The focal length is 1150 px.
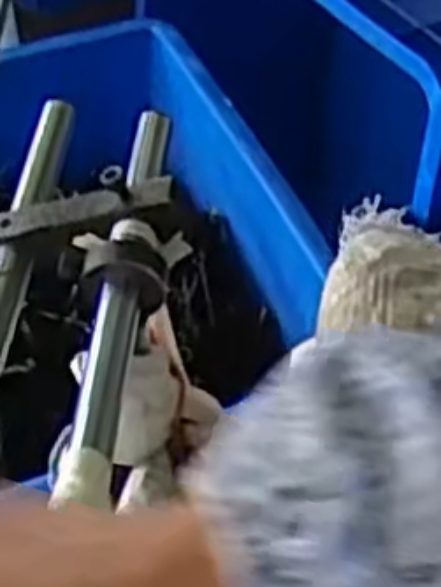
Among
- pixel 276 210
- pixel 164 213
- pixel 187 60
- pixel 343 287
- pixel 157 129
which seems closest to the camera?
pixel 164 213

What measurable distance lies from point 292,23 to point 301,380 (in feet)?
2.542

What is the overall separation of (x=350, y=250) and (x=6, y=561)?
1.249ft

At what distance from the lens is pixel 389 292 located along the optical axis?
57.0 cm

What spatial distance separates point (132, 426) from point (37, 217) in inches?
3.83

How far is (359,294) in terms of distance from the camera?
57.0 centimetres

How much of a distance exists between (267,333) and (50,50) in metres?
0.283

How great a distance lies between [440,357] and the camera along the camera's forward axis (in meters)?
0.276

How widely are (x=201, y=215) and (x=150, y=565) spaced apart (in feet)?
2.149

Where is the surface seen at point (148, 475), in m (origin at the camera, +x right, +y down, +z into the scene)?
(-0.030, 0.076, 0.504)

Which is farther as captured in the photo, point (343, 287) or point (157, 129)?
point (343, 287)

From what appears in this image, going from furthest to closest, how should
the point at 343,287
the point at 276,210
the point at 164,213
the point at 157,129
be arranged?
the point at 276,210
the point at 343,287
the point at 157,129
the point at 164,213

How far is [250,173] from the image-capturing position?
2.648ft

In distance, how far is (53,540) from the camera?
0.275 metres

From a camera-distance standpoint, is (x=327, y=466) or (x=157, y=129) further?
(x=157, y=129)

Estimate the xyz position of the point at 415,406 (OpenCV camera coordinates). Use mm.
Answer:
(45, 26, 269)

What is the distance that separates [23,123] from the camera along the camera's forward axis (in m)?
0.938

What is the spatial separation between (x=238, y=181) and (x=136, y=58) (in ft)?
0.536

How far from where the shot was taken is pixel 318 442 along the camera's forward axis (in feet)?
0.889

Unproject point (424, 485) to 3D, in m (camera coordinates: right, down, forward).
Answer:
(0.045, 0.042, 0.261)

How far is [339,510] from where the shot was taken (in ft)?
0.859

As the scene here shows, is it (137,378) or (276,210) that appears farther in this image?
(276,210)

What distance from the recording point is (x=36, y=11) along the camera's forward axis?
1.026 meters
